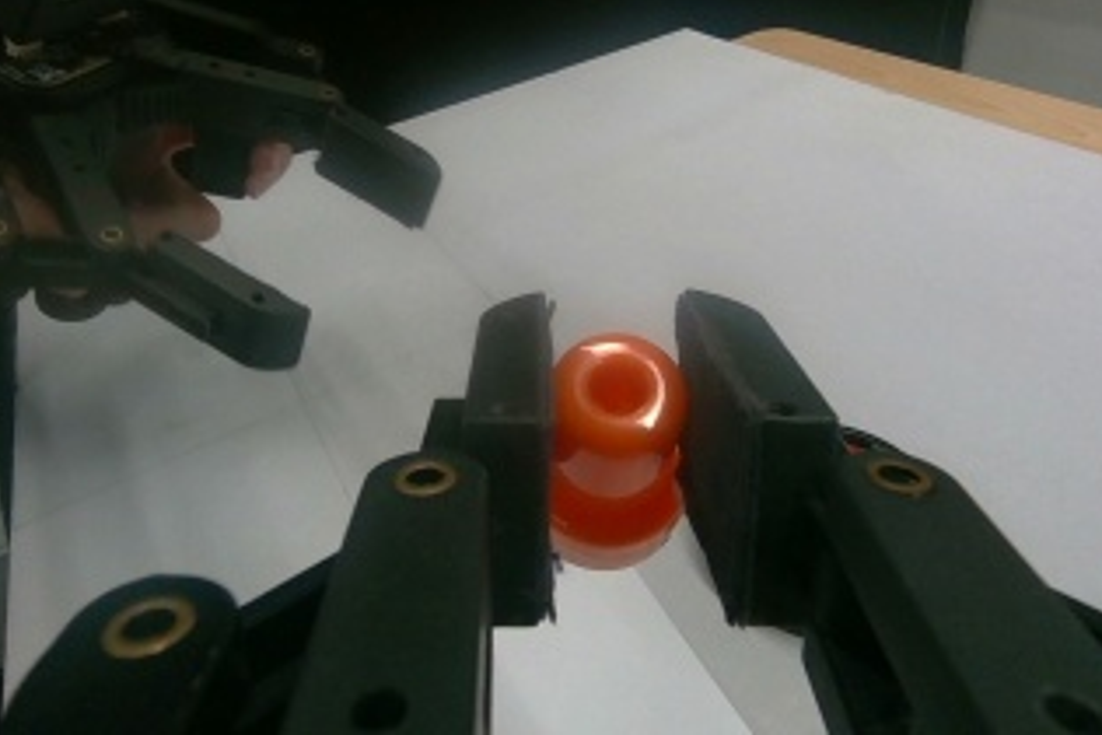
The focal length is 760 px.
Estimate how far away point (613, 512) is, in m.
0.097
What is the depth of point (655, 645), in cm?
20.4
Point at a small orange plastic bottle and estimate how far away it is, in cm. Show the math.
Location: (617, 379)
Edges: (613, 565), (621, 334)
Size in the image = sqrt((621 - 613)^2 + (565 - 334)^2) = 231 px
Actual size: about 3.0 cm
Depth = focal length * actual size / size in the image = 760 * 3.0 / 231 = 9.9 cm
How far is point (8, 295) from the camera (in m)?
0.172
